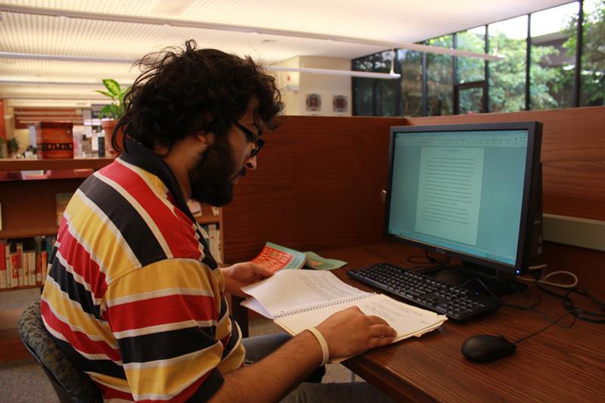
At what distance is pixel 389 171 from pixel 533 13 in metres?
7.24

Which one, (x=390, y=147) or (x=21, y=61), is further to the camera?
(x=21, y=61)

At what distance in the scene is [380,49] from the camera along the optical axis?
33.6ft

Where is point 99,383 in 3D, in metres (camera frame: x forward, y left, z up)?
(0.78, 0.33, -0.30)

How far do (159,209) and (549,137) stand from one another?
106cm

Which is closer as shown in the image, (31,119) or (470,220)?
(470,220)

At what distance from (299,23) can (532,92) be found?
385 centimetres

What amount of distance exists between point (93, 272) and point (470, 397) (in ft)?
1.99

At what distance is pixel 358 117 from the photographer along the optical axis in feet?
5.40

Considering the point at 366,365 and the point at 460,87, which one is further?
the point at 460,87

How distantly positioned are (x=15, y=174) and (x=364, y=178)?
2250mm

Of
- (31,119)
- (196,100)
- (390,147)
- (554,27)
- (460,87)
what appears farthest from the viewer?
(31,119)

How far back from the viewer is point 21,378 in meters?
2.41

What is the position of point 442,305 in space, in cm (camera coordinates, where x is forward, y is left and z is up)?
(103, -31, -23)

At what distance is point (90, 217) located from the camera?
30.0 inches

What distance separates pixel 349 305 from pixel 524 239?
1.37 feet

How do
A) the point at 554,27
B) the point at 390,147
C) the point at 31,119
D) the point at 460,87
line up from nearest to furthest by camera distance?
the point at 390,147 < the point at 554,27 < the point at 460,87 < the point at 31,119

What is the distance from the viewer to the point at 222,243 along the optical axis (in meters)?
1.50

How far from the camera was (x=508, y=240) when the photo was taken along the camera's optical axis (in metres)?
1.09

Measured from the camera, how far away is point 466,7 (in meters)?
7.00

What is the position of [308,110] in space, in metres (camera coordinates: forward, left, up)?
(11.31, -0.14, 2.17)

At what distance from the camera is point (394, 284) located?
117 cm

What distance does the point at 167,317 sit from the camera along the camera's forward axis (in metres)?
0.68
